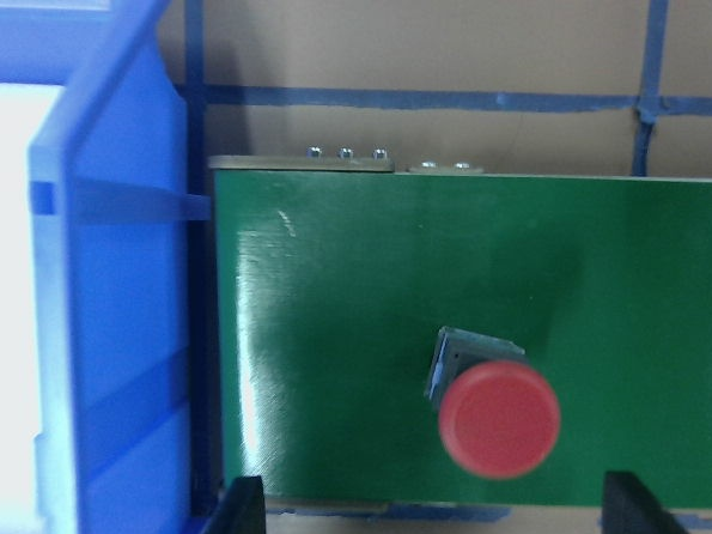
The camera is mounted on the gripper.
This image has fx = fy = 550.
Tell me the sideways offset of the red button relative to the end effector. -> Right: 2.6 cm.
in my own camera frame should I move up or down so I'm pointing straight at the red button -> Up.
